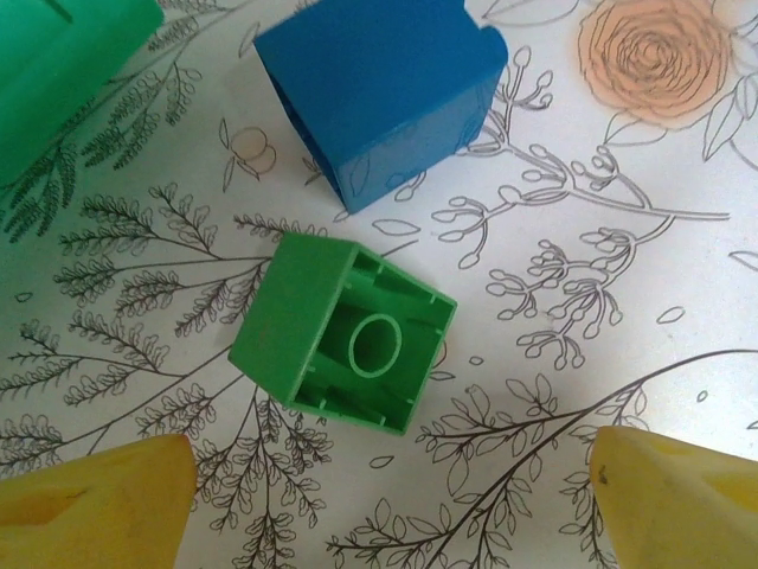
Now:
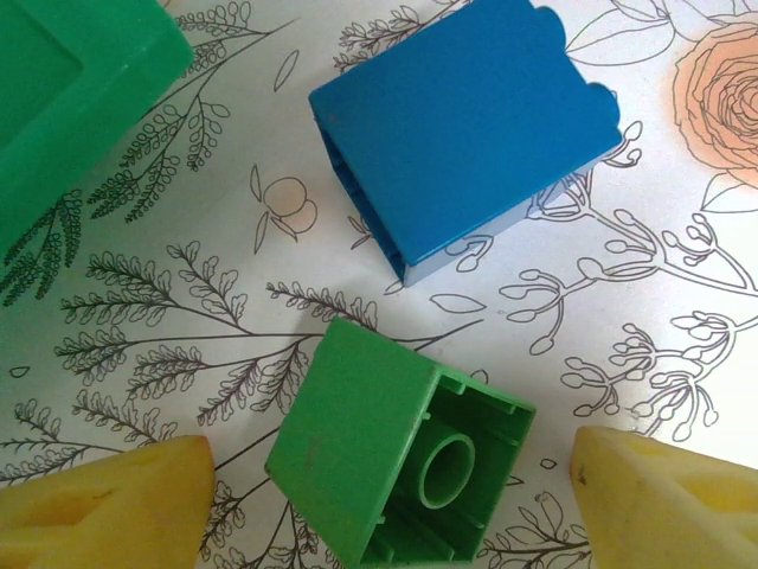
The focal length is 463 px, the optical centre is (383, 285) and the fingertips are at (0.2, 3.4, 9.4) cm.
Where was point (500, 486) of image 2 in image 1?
[426, 368]
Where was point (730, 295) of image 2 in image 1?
[630, 214]
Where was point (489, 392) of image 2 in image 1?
[409, 278]
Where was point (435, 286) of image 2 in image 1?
[376, 213]
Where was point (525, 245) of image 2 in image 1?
[453, 177]
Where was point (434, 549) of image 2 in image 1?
[366, 416]
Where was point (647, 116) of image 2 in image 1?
[556, 67]
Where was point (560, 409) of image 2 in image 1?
[486, 314]
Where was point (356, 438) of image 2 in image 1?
[294, 313]
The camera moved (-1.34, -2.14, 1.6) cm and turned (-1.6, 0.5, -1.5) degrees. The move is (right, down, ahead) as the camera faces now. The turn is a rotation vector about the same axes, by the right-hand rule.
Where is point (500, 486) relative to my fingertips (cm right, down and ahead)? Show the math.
In image 1: (426, 368)
Lens distortion: small
Corrected for the turn = (426, 368) rotated by (1.6, -0.5, 1.5) degrees = (420, 356)
Shift in y = 356 - 486 = -130 px
Pixels from centre = 356 - 285 = 71 px
Depth = (focal length * move down - pixels from centre * move ahead) / shift = (463 * (-2.14) - 71 * 1.6) / (-130) = (-990.82 - 113.6) / (-130) = -1104.42 / (-130) = 8.5 cm
Right of the camera = (x - centre x) * depth / focal length = (500 - 383) * 8.5 / 463 = 2.1 cm
Down from the camera = (y - centre y) * depth / focal length = (486 - 285) * 8.5 / 463 = 3.7 cm
Offset = (right, down, depth) - fingertips = (2.1, 3.7, 8.5) - (0.2, 3.4, 9.4) = (1.9, 0.3, -0.9) cm
Between the fingers? yes
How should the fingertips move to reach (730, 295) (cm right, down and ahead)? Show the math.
In image 1: (630, 214)
Lens distortion: small
Corrected for the turn = (630, 214) rotated by (1.6, -0.5, 1.5) degrees = (628, 208)
Shift in x = 628 - 730 = -102 px
Pixels from centre = 628 - 383 = 245 px
Depth = (focal length * move right - pixels from centre * move ahead) / shift = (463 * (-1.34) - 245 * 1.6) / (-102) = (-620.42 - 392) / (-102) = -1012.42 / (-102) = 9.9 cm
Right of the camera = (x - centre x) * depth / focal length = (730 - 383) * 9.9 / 463 = 7.4 cm
Down from the camera = (y - centre y) * depth / focal length = (295 - 285) * 9.9 / 463 = 0.2 cm
Offset = (right, down, depth) - fingertips = (7.4, 0.2, 9.9) - (0.2, 3.4, 9.4) = (7.2, -3.2, 0.5) cm
Between the fingers? no
